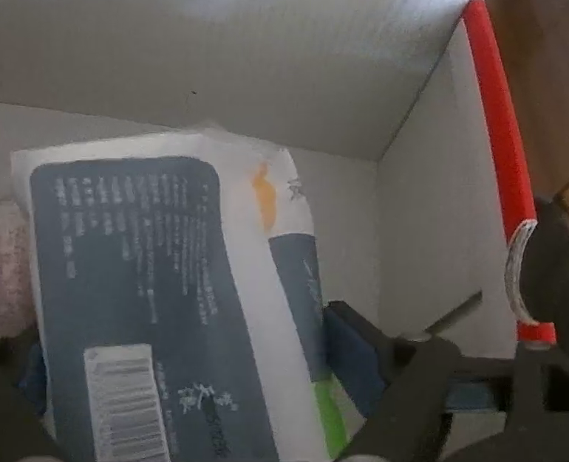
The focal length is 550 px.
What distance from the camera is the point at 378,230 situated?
246mm

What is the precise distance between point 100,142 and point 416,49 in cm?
12.9

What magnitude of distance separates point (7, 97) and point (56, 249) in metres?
0.150

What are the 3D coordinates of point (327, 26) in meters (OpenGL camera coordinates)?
(0.018, 0.076, -0.197)

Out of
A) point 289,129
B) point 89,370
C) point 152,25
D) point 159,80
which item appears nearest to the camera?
point 89,370

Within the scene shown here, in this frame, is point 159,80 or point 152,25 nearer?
point 152,25

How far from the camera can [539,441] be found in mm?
62

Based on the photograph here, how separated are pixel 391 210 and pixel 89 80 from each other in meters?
0.142

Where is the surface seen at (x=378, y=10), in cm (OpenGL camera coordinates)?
(3.6, 7.9, -18.9)

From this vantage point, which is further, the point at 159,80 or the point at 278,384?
the point at 159,80

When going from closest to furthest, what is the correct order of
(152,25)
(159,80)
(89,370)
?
(89,370), (152,25), (159,80)

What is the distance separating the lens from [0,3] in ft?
0.596

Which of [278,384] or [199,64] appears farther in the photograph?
[199,64]

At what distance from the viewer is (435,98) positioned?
20.3 centimetres

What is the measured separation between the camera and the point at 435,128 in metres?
0.201

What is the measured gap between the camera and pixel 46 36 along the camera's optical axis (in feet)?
0.652

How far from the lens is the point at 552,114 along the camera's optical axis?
148.1 centimetres

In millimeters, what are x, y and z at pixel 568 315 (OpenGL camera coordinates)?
(364, -111, -633)

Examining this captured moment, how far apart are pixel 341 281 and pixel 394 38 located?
0.332 feet

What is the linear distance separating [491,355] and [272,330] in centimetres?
5.9

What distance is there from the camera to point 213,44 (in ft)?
0.677

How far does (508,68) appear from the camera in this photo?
5.016ft

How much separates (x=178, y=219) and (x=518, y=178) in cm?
9.1
